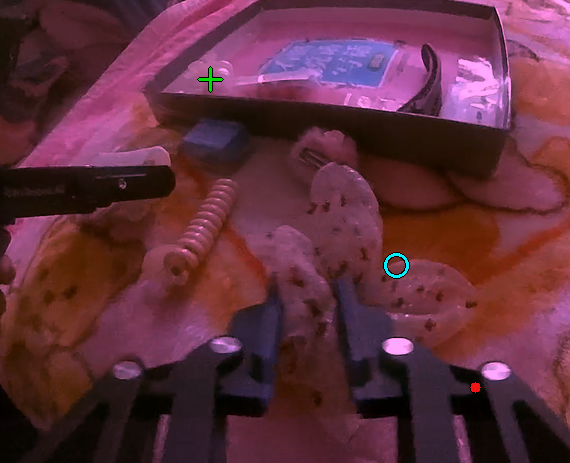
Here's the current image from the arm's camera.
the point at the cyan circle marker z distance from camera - 5.0 inches
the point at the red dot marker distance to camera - 2.5 inches
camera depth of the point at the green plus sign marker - 10.9 inches
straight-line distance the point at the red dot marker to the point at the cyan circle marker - 2.7 inches
